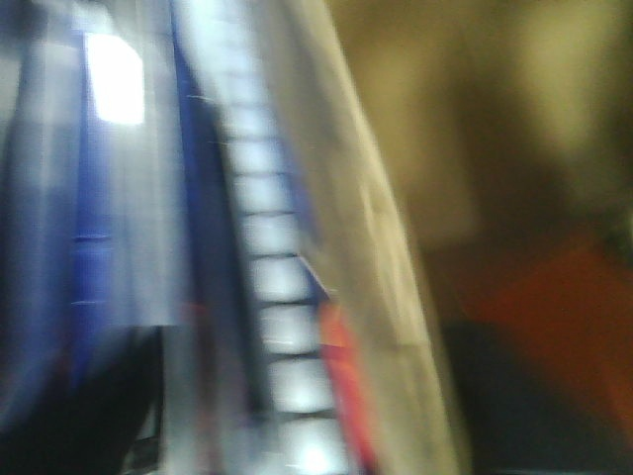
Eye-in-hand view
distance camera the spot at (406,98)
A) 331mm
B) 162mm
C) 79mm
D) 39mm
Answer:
A)
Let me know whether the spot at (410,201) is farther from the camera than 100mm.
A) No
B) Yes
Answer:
B)
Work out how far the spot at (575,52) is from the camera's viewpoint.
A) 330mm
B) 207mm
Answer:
A)
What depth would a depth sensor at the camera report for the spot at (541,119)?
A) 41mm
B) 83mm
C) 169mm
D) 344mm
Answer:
D)
